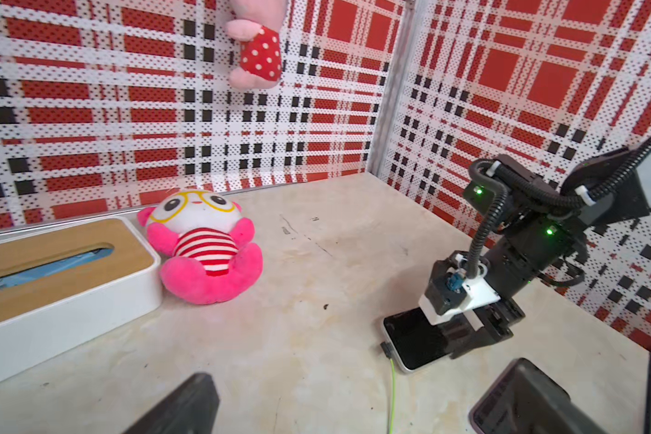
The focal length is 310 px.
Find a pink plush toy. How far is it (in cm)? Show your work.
Pixel: (198, 228)
Edge pixels: (183, 190), (226, 300)
Span in the image = √((226 − 183)² + (300 − 190)²) = 118 px
Physical span ≈ 16.1 cm
Depth = focal length × physical span ÷ span in the image = 310 × 16.1 ÷ 118 = 42.3 cm
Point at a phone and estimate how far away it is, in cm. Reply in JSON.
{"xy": [416, 339], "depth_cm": 41.1}
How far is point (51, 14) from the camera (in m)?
0.391
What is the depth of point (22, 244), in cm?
33.2
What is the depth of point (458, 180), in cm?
79.7
